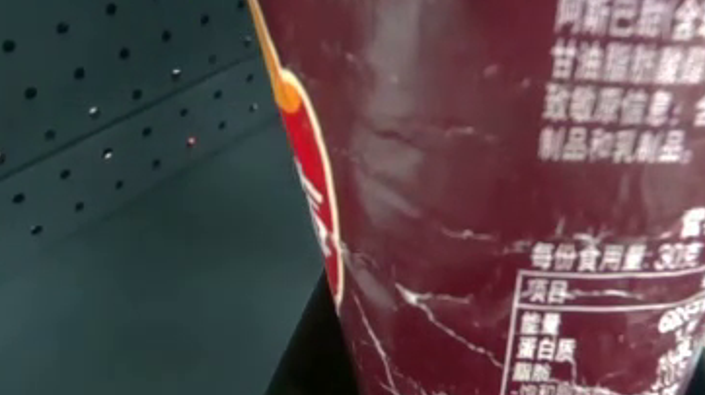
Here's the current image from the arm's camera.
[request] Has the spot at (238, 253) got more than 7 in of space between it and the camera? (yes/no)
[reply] Yes
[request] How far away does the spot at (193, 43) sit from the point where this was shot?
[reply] Depth: 0.376 m.
